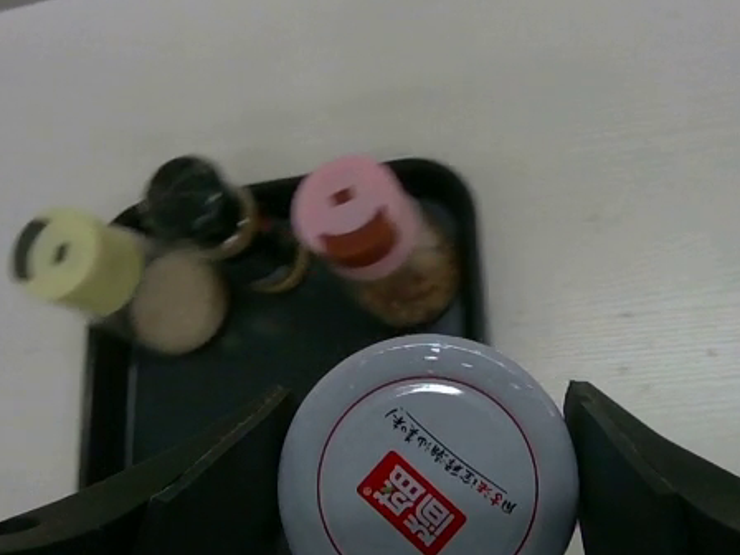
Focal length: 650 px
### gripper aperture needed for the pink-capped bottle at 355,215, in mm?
48mm, roughly.

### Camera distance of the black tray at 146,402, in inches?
Approximately 15.5in.

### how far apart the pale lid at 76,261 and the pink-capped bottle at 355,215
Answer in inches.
Roughly 5.3in in a straight line.

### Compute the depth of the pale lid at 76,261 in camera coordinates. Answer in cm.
About 29.7cm from the camera.

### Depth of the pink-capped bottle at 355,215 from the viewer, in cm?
Roughly 27.4cm.

